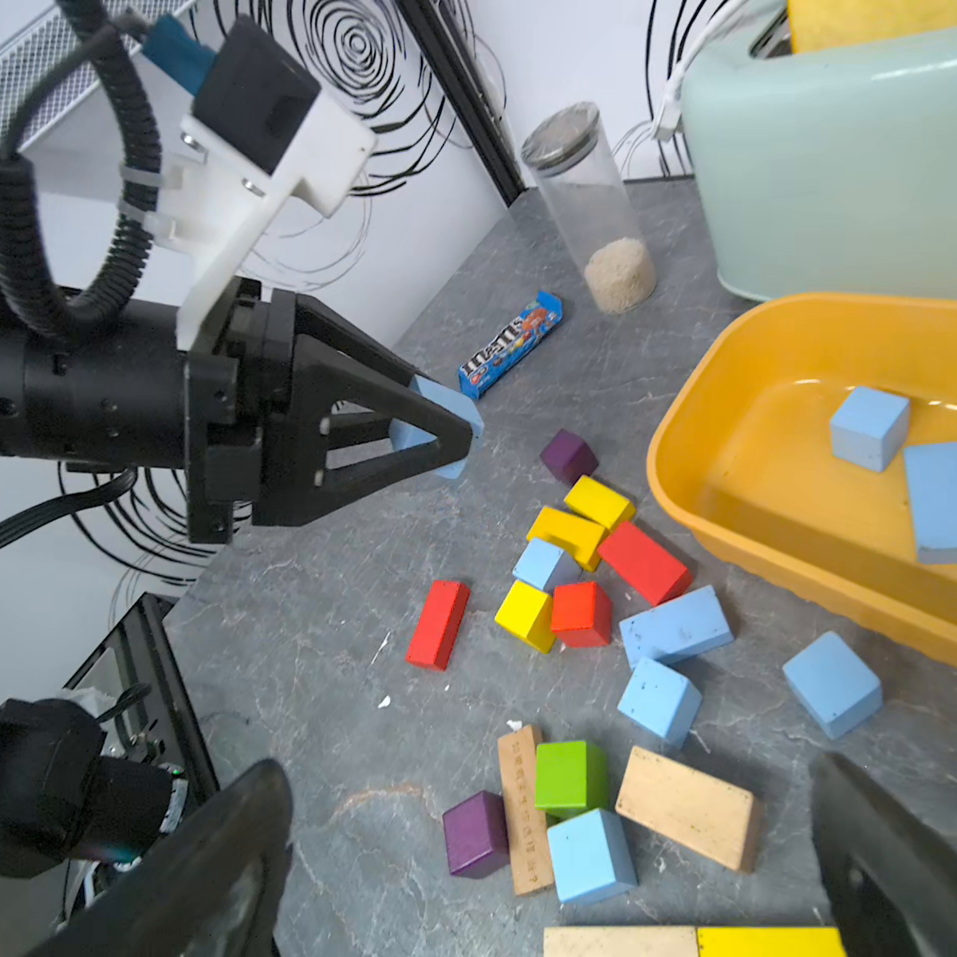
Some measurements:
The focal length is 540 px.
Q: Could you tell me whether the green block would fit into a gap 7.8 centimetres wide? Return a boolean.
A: True
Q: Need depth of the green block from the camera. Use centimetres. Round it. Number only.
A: 28
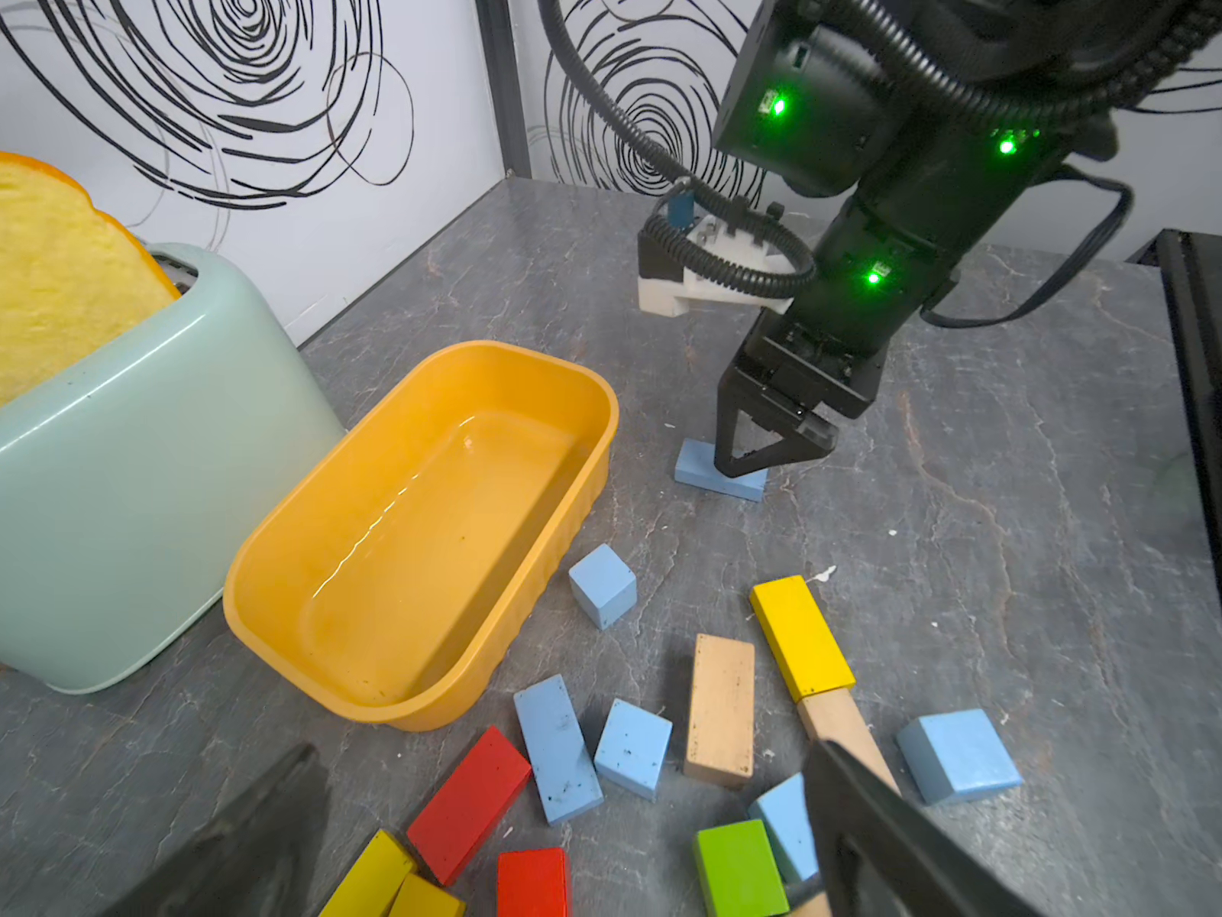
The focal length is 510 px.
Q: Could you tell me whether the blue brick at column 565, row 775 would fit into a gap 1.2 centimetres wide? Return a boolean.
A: False
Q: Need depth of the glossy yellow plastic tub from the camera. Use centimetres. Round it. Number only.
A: 35
